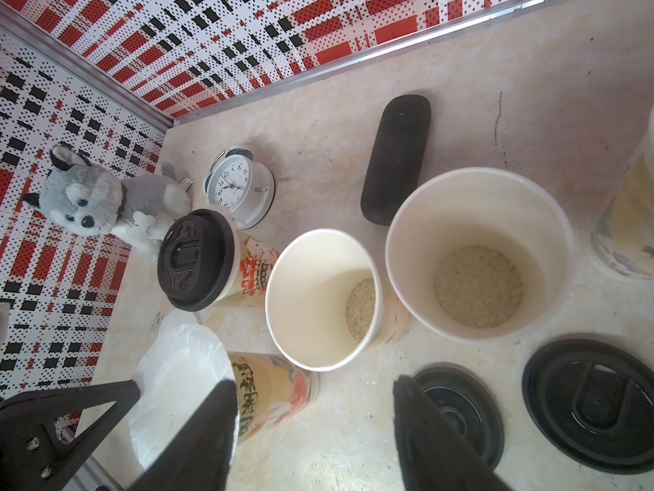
**Question:** How far left/right must the TCP travel to sit in line with the black lid at (194,258)?
**Answer:** 4.3 inches left.

**Question:** How far away is the open cup at (319,302) from the hand's fingertips?
**Answer:** 6.6 inches.

**Question:** How far must the end effector move forward until its tips are level with the black lid at (194,258)?
**Answer:** 6.3 inches.

